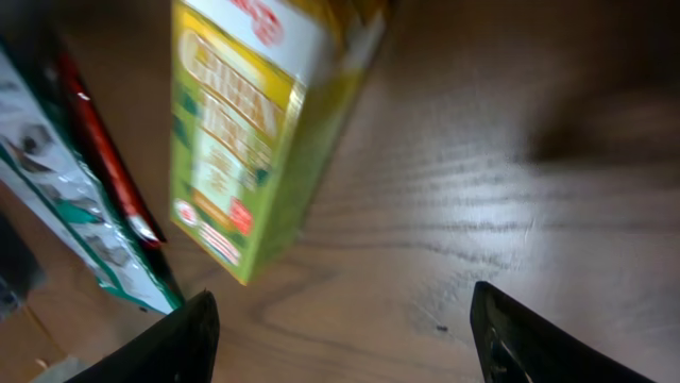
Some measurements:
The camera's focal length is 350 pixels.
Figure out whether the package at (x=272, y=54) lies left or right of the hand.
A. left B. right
A
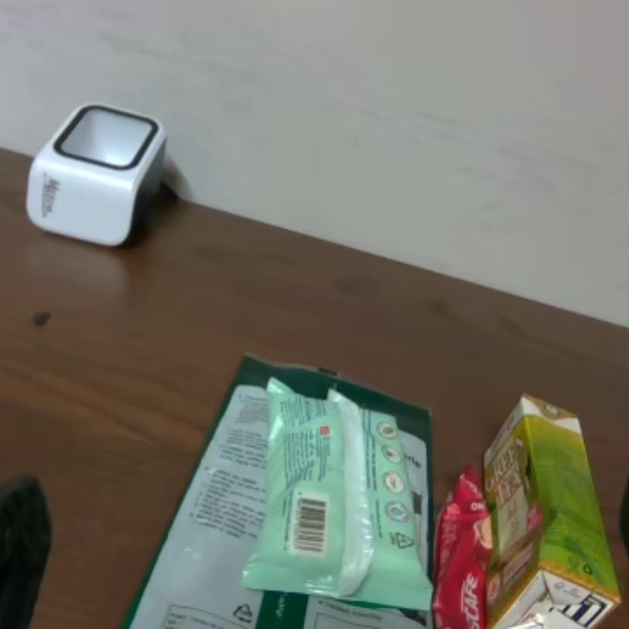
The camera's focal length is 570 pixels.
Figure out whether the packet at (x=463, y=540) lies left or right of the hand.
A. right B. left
A
